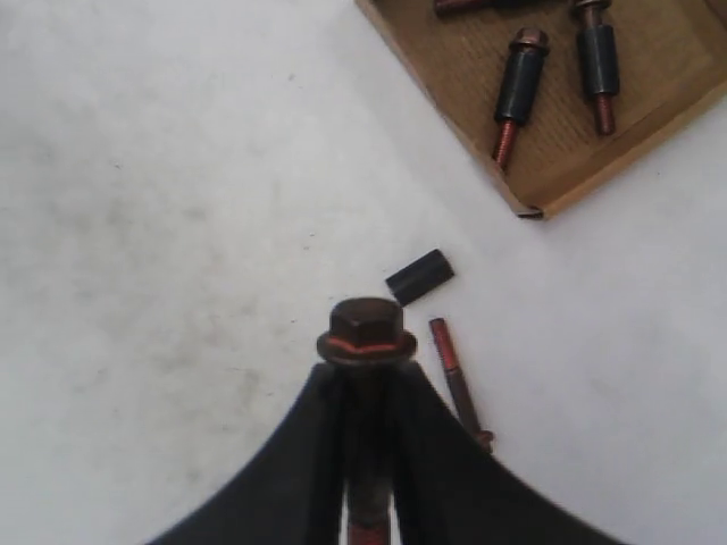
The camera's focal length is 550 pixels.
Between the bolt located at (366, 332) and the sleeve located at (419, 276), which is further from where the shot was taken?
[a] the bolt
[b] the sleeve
[b] the sleeve
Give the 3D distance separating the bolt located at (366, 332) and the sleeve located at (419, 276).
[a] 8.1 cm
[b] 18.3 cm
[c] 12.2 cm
[b] 18.3 cm
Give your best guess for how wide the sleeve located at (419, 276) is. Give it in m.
0.017 m.
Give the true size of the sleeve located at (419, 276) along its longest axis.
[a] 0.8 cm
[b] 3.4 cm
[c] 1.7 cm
[b] 3.4 cm
